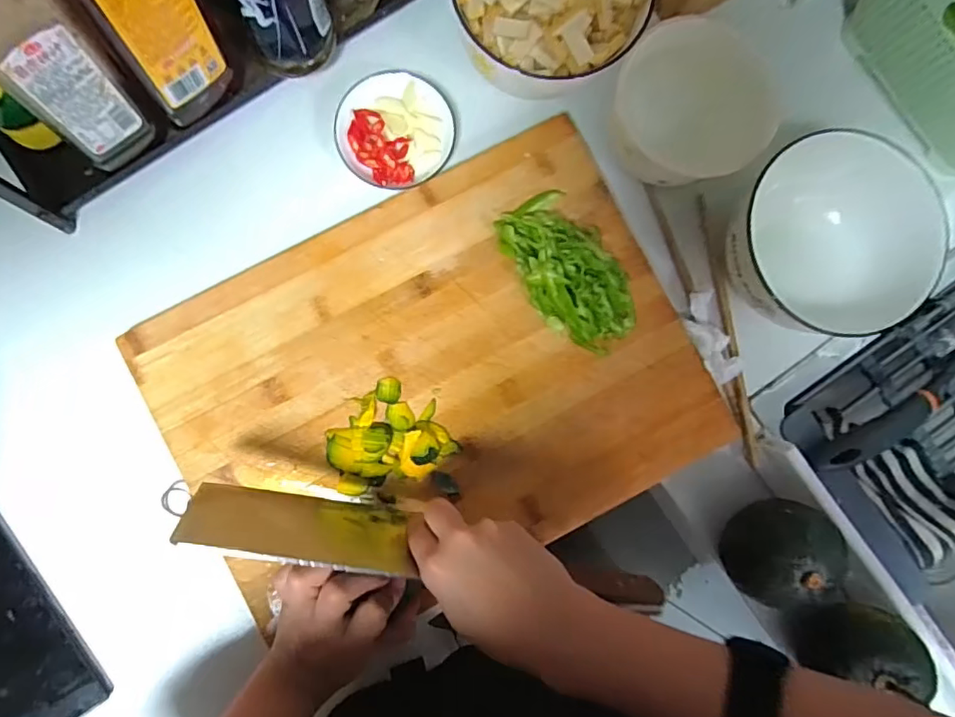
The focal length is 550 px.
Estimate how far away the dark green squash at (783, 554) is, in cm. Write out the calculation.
Edges: (718, 554), (849, 554)
Physical size ≈ 10.3 cm
Size in pixels = 849 − 718 = 131 px
Distance from the camera = focal length × physical size / size in pixels = 550 × 10.3 / 131 = 43.2 cm
